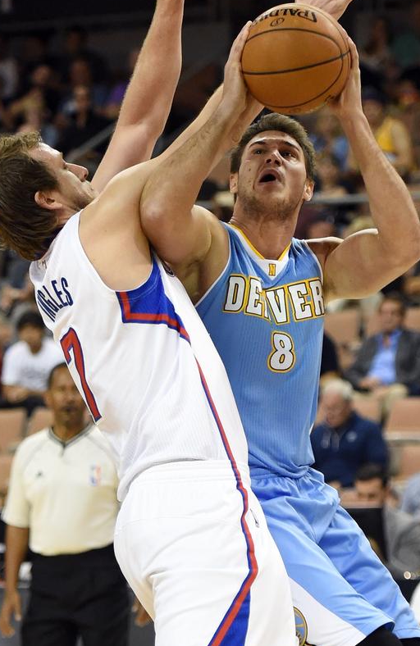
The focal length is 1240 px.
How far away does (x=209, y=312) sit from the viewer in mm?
4102

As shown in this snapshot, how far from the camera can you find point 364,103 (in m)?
13.5

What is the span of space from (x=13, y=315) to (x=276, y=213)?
29.4 feet

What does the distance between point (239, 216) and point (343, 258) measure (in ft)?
1.30

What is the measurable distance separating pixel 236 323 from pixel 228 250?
0.26 meters

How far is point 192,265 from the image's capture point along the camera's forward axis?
13.4ft

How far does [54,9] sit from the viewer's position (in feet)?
58.3

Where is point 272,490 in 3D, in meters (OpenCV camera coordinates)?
(0.20, 0.54, 3.97)

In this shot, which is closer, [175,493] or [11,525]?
[175,493]

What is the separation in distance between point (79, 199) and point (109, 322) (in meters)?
0.53

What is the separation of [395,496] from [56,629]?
3.14 metres

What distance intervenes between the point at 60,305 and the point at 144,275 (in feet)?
1.04

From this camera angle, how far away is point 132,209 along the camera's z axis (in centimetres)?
373

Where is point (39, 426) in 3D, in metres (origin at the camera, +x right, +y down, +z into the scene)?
(-1.45, 0.89, 10.57)

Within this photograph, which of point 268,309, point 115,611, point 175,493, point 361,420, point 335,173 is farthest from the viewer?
point 335,173

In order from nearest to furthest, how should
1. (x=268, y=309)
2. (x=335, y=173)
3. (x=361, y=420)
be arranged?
(x=268, y=309), (x=361, y=420), (x=335, y=173)

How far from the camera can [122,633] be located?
22.3ft

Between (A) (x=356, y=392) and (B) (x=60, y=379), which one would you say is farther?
(A) (x=356, y=392)

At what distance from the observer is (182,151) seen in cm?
366

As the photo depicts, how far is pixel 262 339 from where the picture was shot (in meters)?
4.09

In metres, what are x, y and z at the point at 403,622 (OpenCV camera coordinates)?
(0.63, 0.97, 4.04)

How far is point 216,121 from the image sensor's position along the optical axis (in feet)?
12.1

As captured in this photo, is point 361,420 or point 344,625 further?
point 361,420
